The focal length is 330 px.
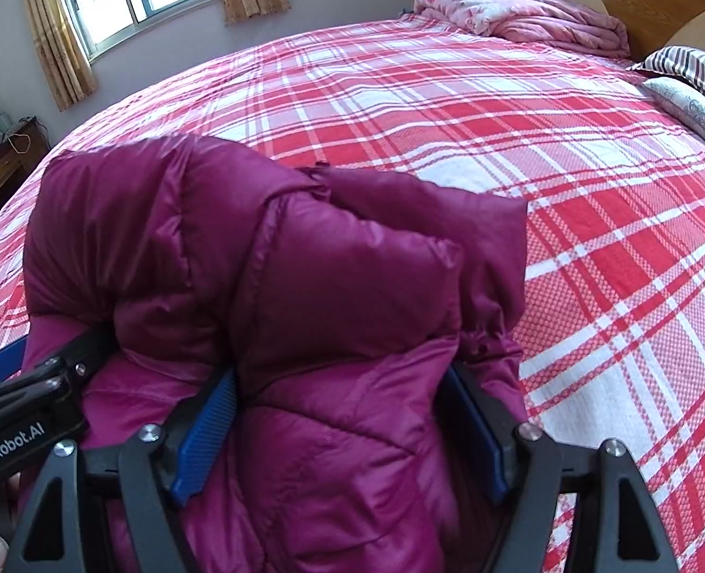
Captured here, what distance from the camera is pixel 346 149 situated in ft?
0.789

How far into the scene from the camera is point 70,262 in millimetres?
102

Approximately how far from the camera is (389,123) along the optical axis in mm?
262

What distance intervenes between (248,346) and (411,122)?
246 mm

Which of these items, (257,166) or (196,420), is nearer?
(196,420)

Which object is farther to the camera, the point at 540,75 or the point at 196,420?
the point at 540,75

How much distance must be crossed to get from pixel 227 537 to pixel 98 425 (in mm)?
65

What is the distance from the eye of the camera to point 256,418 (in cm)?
8.9

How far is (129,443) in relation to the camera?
60 millimetres

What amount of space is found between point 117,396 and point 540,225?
222mm

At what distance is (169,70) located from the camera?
4.720 feet

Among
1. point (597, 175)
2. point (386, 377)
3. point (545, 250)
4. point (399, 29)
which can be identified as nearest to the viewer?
point (386, 377)

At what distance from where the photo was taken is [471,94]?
0.966 ft

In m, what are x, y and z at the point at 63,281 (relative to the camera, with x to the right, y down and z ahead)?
(-0.131, -0.002, 0.106)

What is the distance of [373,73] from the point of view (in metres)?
0.378

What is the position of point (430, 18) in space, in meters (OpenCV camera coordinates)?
(0.240, -0.784, 0.706)

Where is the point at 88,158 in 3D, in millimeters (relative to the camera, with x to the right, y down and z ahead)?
(-116, -57, 102)

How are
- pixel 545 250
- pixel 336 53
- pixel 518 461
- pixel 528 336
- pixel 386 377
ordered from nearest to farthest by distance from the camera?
pixel 518 461
pixel 386 377
pixel 528 336
pixel 545 250
pixel 336 53

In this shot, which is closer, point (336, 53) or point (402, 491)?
point (402, 491)

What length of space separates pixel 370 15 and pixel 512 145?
6.252ft

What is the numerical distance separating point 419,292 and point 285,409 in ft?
0.165

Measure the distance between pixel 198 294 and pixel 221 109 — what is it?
39.3 centimetres

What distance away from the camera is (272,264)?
0.089 meters
